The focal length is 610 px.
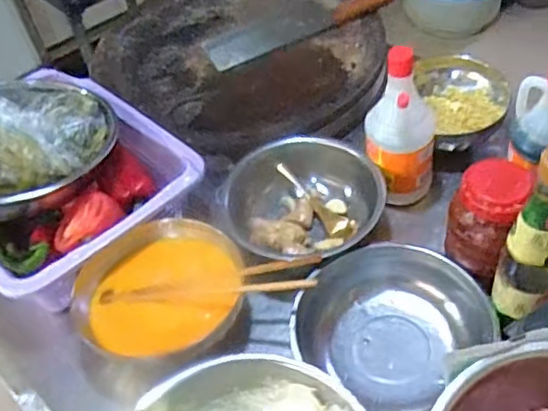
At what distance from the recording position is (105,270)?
2.429 feet

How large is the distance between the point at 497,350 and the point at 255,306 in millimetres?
306

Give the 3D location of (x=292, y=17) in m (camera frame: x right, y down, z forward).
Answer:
(0.033, -0.328, 1.054)

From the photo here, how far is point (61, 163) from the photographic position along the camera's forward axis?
0.778 meters

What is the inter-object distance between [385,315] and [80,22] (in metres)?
1.459

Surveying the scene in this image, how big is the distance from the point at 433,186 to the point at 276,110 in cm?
25.6

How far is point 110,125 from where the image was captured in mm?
837

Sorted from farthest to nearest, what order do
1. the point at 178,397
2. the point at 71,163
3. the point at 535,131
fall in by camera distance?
the point at 71,163, the point at 535,131, the point at 178,397

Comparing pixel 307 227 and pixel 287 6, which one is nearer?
pixel 307 227

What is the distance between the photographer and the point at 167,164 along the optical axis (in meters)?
0.833

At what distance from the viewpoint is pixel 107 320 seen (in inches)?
27.83

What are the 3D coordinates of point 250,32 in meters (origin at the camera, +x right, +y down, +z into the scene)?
(-0.040, -0.297, 1.045)

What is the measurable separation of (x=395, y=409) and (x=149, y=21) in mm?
786

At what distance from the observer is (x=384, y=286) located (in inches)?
28.00

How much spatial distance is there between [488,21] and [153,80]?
71.75 inches

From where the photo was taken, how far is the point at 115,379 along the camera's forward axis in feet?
2.370

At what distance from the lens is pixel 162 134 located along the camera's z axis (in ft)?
2.775

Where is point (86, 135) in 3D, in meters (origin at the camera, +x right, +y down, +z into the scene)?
(-0.248, -0.093, 0.819)

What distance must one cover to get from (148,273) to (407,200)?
1.154 feet

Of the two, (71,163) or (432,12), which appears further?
(432,12)

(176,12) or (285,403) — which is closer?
(285,403)

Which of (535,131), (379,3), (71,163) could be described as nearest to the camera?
(535,131)

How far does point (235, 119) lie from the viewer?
909 millimetres
